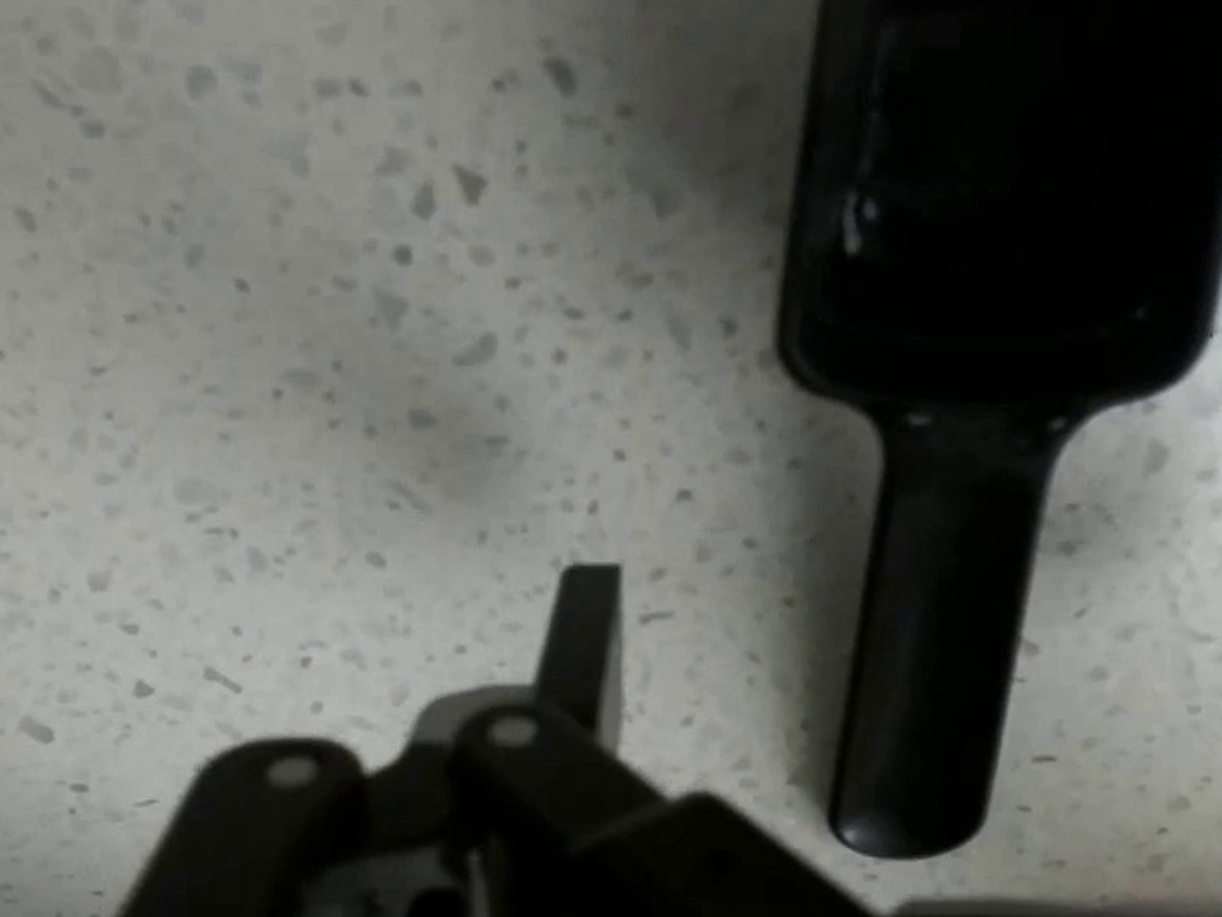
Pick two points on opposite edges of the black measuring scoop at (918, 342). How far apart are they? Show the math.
Real span ≈ 4.2 cm
Opposite edges: (780, 323), (1173, 379)
Span in the image = √((1173 − 780)² + (379 − 323)²) = 397 px
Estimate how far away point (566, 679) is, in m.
0.13
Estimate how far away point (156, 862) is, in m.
0.10
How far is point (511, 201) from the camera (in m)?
0.15
